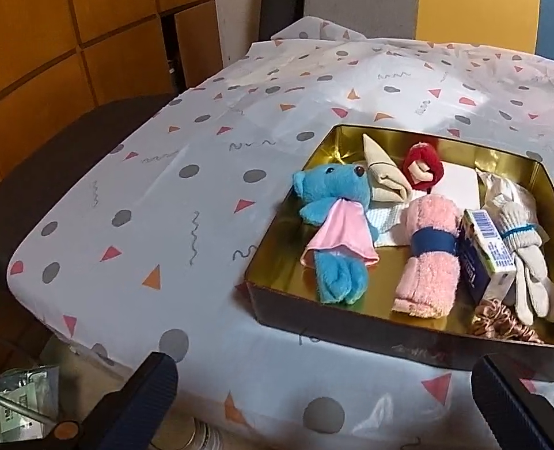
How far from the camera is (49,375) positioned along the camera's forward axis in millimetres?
591

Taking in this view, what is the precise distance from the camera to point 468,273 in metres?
0.277

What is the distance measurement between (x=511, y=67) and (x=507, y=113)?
315 mm

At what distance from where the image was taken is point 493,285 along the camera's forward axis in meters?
0.243

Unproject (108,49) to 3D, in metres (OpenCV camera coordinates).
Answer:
(-0.557, -0.568, 0.948)

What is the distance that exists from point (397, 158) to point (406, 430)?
1.116ft

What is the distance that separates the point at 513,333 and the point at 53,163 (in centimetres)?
81.9

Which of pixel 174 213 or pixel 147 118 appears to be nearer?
pixel 174 213

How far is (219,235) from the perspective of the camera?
1.286 feet

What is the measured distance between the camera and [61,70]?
2.643 feet

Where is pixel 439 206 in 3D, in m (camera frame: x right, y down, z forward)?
(0.151, -0.019, 0.305)

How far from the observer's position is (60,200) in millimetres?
512

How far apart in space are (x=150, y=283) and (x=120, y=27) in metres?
1.020

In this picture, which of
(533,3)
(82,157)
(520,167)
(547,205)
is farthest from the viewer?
(533,3)

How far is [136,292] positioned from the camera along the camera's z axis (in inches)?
13.54

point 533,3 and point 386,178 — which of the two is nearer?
point 386,178

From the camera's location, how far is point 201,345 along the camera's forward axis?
290 mm

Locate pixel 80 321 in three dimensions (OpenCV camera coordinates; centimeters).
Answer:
(-21.9, 10.0, 33.6)

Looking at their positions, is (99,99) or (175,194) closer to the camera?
(175,194)

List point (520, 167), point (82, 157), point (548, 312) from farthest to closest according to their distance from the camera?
point (82, 157)
point (520, 167)
point (548, 312)

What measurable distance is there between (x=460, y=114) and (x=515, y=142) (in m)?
0.117

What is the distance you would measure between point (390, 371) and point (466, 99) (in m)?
0.582

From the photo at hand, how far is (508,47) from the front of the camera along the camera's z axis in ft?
2.676
